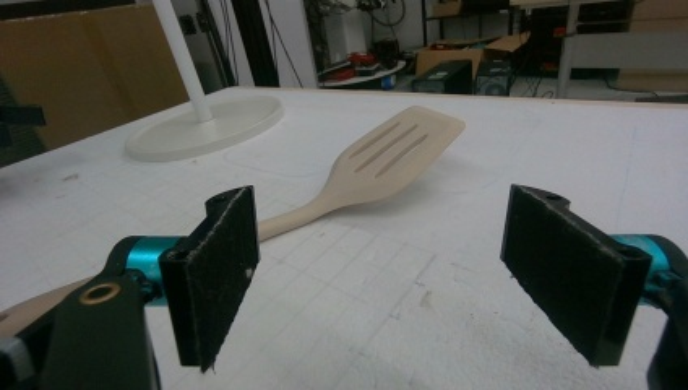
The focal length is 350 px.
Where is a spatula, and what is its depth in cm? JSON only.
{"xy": [378, 166], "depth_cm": 24.1}
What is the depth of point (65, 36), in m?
1.416
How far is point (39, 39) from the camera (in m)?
1.364
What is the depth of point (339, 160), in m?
0.268
